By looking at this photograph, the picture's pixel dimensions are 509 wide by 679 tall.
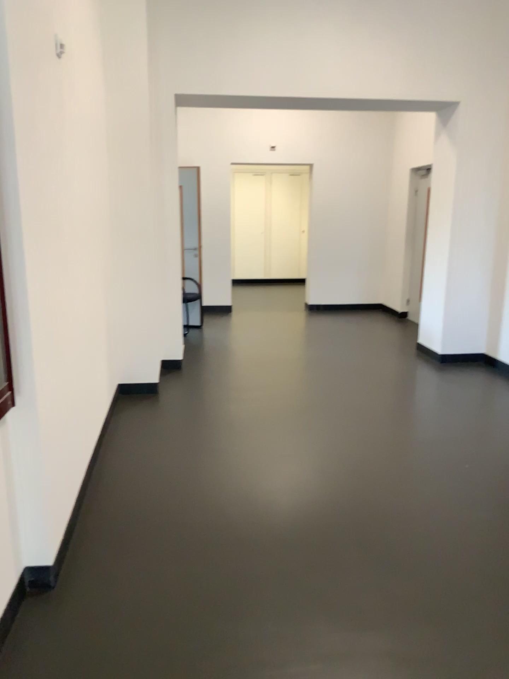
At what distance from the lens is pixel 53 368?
2369 millimetres

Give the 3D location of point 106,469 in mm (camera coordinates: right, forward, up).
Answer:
(-859, 3232, -757)

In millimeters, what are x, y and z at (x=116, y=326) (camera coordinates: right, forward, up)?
(-1062, 4305, 86)

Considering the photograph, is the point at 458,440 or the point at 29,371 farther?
the point at 458,440

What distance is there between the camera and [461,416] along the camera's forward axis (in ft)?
13.6

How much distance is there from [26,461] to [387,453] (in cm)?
218

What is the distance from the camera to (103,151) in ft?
13.2

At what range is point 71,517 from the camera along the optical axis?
2.66m

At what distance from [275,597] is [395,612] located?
454 millimetres

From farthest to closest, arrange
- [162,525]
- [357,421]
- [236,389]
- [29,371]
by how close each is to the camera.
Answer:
[236,389] → [357,421] → [162,525] → [29,371]

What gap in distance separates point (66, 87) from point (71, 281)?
93 cm

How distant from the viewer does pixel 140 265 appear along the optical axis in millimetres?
4371

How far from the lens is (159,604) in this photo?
84.4 inches

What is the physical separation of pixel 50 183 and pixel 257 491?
5.98ft

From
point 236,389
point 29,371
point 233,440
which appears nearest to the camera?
point 29,371

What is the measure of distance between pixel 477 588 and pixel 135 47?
3.93 metres

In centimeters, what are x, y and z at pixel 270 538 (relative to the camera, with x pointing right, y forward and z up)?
(7, 258, -92)

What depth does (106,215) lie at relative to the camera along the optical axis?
413 centimetres

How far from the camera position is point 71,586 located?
2.25m

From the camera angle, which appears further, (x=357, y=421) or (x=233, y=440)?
(x=357, y=421)

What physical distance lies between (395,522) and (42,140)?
2.32 m

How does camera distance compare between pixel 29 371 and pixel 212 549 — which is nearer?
pixel 29 371

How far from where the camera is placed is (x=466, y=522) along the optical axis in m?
2.72
